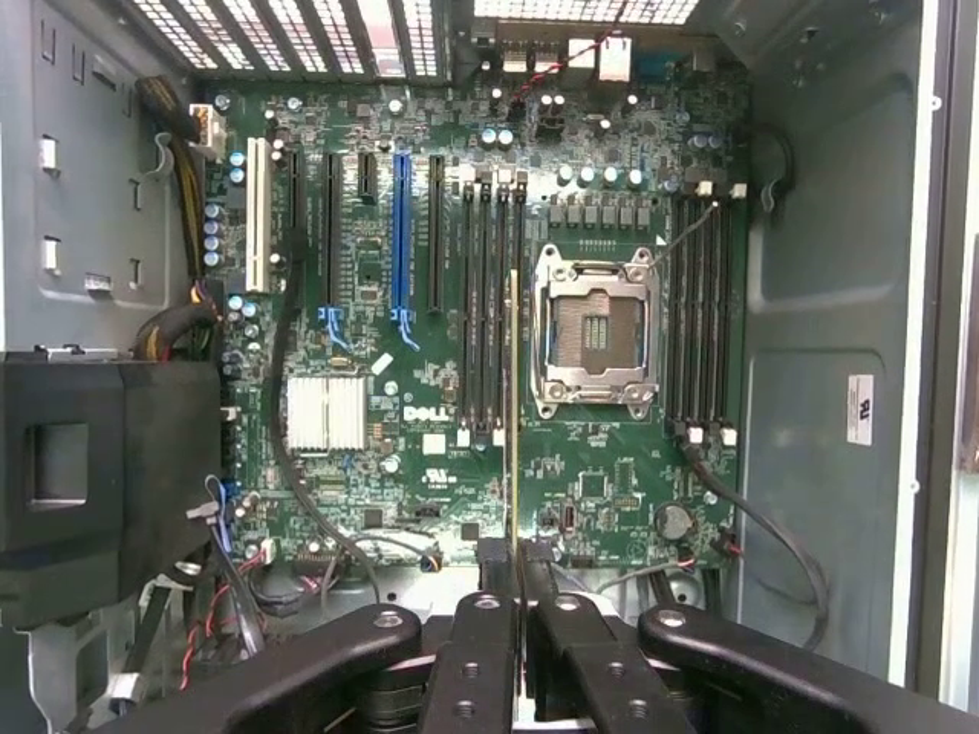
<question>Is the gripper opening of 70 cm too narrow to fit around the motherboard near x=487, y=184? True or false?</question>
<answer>False.</answer>
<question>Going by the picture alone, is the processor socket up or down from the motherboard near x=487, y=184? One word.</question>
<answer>Down.</answer>
